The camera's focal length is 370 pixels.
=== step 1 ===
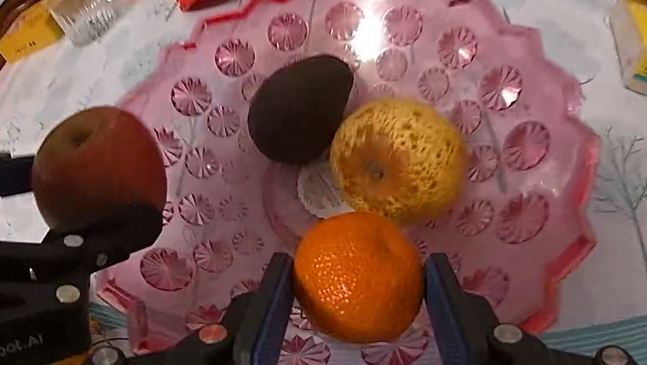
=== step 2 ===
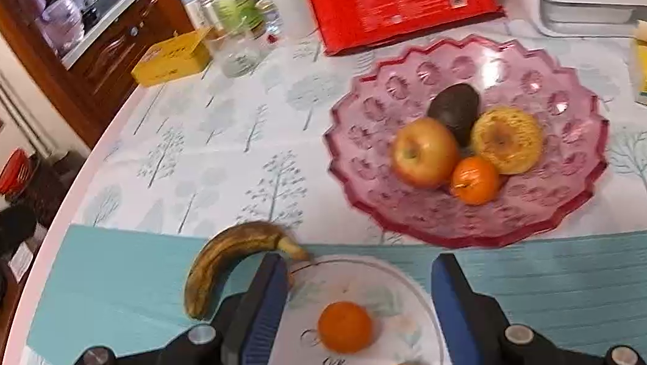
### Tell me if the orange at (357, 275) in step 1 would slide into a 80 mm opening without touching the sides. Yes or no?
Yes.

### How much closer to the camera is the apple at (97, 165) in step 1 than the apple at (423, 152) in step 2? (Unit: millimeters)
209

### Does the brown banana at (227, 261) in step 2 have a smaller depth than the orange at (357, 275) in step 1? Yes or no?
No.

